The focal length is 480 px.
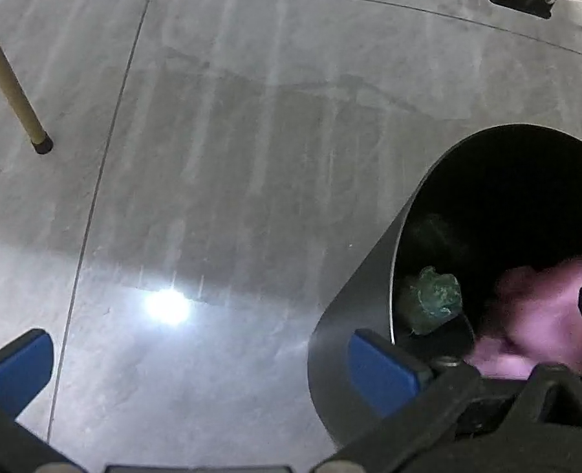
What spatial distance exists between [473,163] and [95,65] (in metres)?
0.499

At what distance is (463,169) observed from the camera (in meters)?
0.292

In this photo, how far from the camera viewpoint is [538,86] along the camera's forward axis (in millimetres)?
655

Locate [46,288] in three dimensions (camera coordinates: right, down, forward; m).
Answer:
(-0.258, 0.058, 0.467)

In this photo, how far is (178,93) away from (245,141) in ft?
0.356

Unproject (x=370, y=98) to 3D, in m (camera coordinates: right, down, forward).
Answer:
(0.107, -0.175, 0.599)

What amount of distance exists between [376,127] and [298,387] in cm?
32.1

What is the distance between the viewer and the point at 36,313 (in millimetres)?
457

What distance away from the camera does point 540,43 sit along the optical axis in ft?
2.269

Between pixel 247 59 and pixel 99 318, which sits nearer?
pixel 99 318

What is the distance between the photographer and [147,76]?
0.572 m

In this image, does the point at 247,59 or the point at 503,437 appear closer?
the point at 503,437

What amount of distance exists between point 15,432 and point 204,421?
412mm

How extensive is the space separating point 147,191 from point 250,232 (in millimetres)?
125

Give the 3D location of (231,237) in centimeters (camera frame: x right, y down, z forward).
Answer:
(-6.4, 0.1, 51.4)

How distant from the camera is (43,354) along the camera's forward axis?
121mm

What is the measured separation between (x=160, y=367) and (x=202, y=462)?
4.18 inches

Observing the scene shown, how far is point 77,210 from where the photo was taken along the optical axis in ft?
1.642

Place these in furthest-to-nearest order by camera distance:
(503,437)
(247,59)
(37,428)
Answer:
(247,59), (37,428), (503,437)

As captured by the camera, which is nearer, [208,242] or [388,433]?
[388,433]

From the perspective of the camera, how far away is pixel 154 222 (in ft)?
1.668

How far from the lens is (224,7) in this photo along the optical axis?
2.056 ft

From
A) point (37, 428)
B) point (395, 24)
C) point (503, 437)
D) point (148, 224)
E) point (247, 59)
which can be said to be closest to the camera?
point (503, 437)
